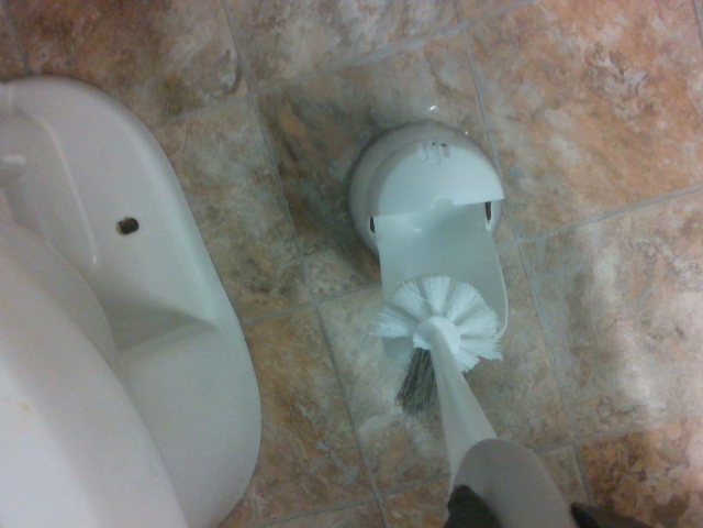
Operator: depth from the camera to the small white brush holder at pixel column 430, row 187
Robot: 43.1 cm
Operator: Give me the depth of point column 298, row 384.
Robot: 63.9 cm
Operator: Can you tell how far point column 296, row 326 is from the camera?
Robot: 63.2 cm
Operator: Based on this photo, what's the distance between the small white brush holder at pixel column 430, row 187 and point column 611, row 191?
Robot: 24.8 cm
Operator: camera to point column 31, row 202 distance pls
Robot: 59.2 cm
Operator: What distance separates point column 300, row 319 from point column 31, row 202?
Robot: 25.9 cm
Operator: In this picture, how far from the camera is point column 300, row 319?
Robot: 63.1 cm
